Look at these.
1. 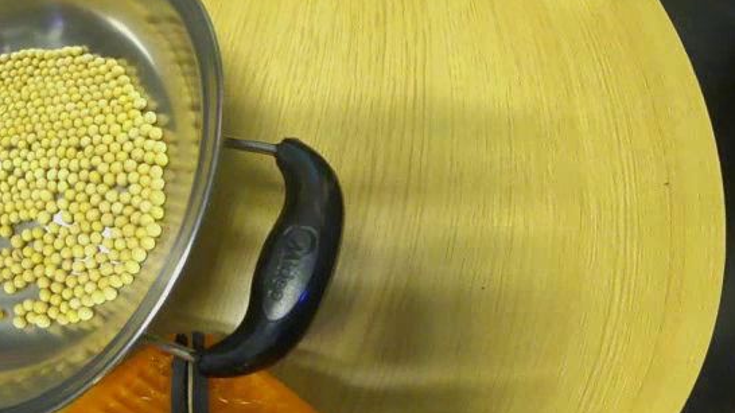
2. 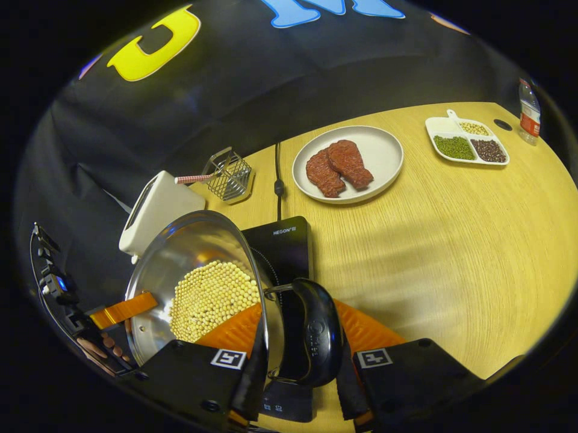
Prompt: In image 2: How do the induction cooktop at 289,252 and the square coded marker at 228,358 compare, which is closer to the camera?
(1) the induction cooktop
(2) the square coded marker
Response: (2) the square coded marker

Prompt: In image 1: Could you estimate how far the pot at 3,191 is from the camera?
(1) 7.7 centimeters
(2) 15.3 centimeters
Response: (2) 15.3 centimeters

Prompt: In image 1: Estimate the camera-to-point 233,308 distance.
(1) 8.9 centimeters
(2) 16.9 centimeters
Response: (2) 16.9 centimeters

